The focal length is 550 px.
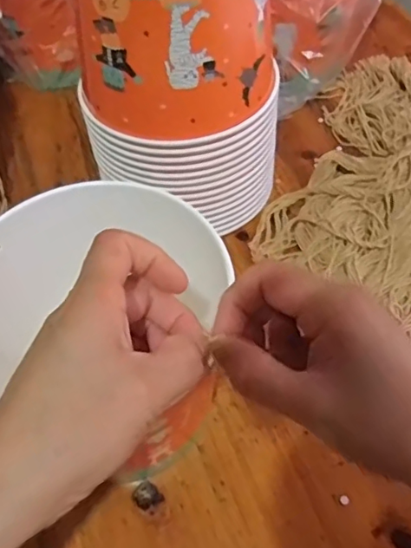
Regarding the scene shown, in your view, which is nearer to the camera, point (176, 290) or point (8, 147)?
point (176, 290)

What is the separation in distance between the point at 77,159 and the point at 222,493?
0.356 meters

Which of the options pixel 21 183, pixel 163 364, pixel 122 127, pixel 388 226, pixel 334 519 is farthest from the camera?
pixel 21 183

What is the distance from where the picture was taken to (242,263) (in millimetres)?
477

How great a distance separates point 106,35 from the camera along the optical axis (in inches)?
13.75

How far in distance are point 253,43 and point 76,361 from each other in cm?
26.7

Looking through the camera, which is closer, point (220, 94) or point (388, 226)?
point (220, 94)

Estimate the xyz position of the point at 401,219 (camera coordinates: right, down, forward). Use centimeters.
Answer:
(15.6, -4.4, 44.4)

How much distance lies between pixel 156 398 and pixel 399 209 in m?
0.310

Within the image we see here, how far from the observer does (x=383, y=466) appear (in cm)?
24.2

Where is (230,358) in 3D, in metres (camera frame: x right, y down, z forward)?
(0.011, 0.039, 0.260)

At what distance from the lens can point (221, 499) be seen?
36.9cm

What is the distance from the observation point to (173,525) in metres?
0.361

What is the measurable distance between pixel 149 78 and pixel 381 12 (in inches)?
18.07

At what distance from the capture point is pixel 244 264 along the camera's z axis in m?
0.477

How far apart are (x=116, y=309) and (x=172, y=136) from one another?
0.203 meters

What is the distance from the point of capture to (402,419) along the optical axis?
237 mm

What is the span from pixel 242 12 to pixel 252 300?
0.201m

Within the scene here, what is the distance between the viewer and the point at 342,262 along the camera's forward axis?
0.437 meters

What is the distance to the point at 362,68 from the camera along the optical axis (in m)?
0.609

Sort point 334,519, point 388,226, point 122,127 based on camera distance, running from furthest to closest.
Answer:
1. point 388,226
2. point 122,127
3. point 334,519

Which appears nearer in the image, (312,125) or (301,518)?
(301,518)

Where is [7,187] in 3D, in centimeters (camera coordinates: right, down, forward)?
(-20.2, -8.8, 54.0)
